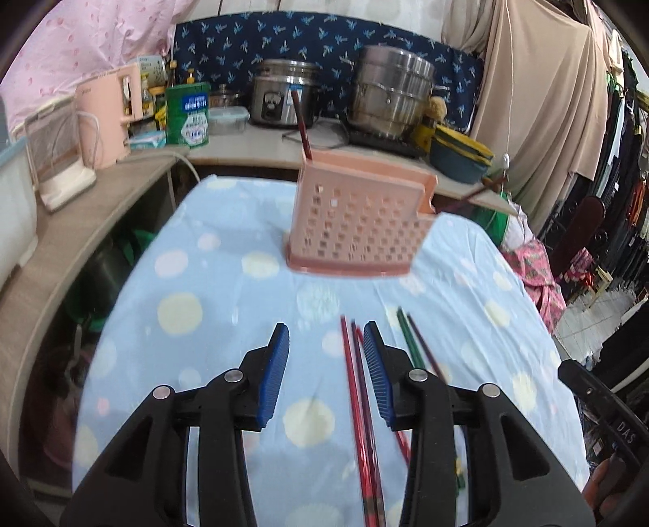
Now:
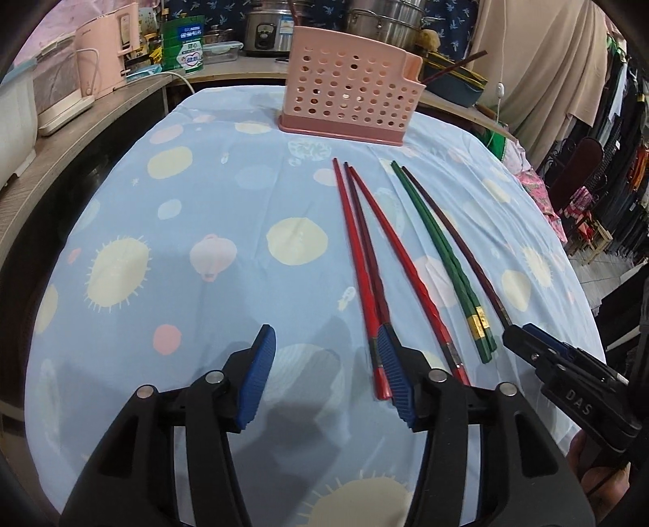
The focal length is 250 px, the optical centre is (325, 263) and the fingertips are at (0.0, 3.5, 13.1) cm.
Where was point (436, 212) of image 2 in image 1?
[433, 365]
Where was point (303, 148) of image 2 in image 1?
[312, 304]
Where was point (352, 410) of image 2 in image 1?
out of view
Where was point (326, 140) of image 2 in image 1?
[334, 285]
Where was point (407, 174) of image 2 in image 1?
[411, 325]
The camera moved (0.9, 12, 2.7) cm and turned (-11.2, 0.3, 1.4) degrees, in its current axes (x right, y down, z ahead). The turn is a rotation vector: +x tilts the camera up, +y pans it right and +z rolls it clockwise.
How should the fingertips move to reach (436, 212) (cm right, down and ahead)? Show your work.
In image 1: (433, 365)
Lens distortion: too large to triangulate
Estimated depth ≈ 23.9 cm
Right of the camera ≈ 11.6 cm
Down from the camera ≈ -5.3 cm
From the fingertips = (right, down, depth) − fingertips = (11.6, -5.3, 23.9) − (0.0, 3.5, 13.1) = (11.6, -8.8, 10.8) cm
Between the fingers? no
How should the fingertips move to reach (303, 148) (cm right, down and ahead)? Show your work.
In image 1: (312, 304)
Lens distortion: too large to triangulate
Estimated depth ≈ 26.3 cm
Right of the camera ≈ -2.5 cm
Down from the camera ≈ -13.1 cm
From the fingertips = (right, down, depth) − fingertips = (-2.5, -13.1, 26.3) − (0.0, 3.5, 13.1) = (-2.5, -16.6, 13.2) cm
Between the fingers? no
